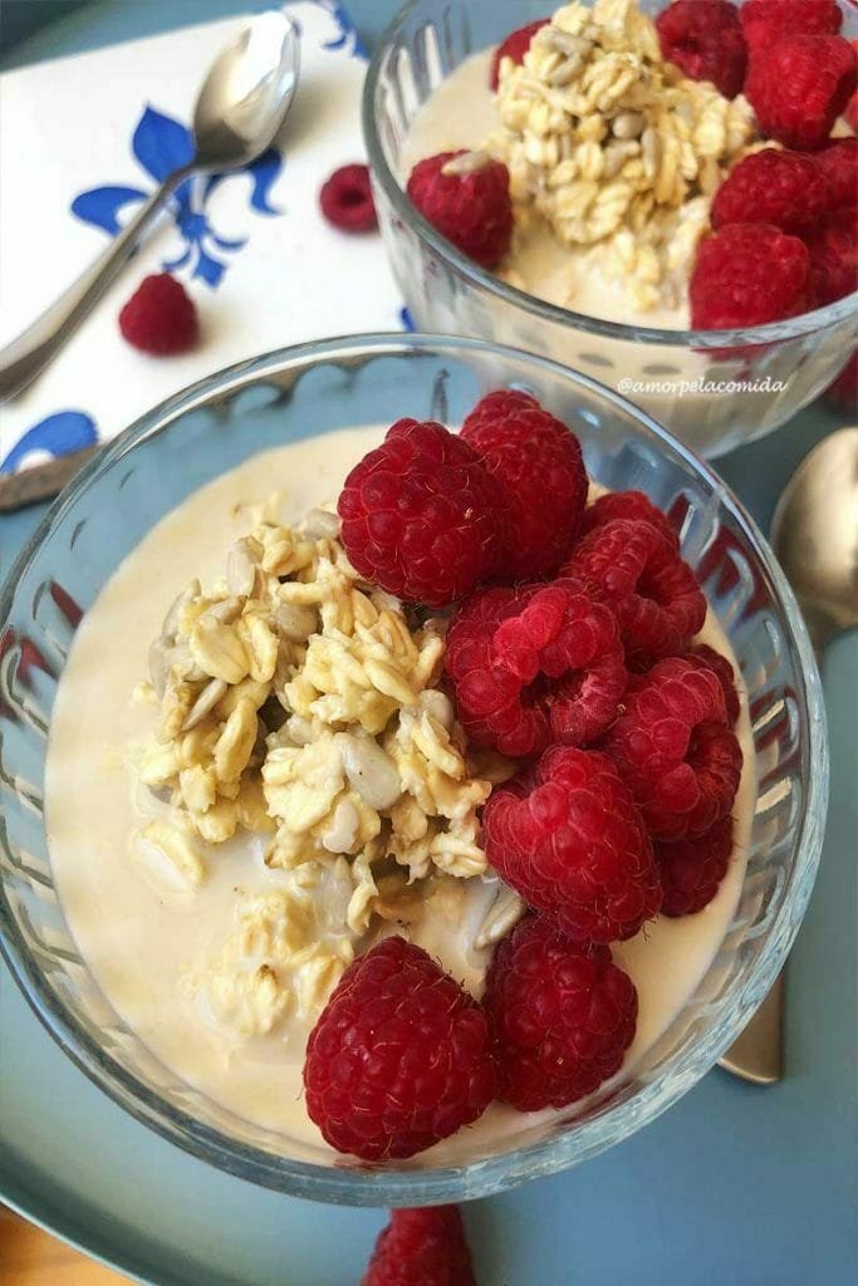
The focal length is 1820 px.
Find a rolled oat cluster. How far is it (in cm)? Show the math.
Location: (304, 761)
Endpoints: (292, 530), (319, 1005)
Size in pixels = sqrt((319 - 292)**2 + (1005 - 530)**2) = 476 px
Actual size ~ 5.7 cm
Distance = focal length * actual size / size in pixels = 1820 * 5.7 / 476 = 21.8 cm
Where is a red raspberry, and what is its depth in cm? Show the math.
Location: (396, 1056)
Endpoints: (376, 1159), (420, 948)
Size in pixels = sqrt((420 - 376)**2 + (1159 - 948)**2) = 216 px
Actual size ~ 2.4 cm
Distance = focal length * actual size / size in pixels = 1820 * 2.4 / 216 = 20.2 cm
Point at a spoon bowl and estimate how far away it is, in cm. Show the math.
Location: (248, 93)
Endpoints: (212, 168), (283, 14)
Size in pixels = sqrt((283 - 212)**2 + (168 - 14)**2) = 170 px
Actual size ~ 3.1 cm
Distance = focal length * actual size / size in pixels = 1820 * 3.1 / 170 = 33.2 cm
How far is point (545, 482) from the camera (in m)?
0.227
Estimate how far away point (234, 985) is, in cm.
21.9
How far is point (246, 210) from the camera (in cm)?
32.5
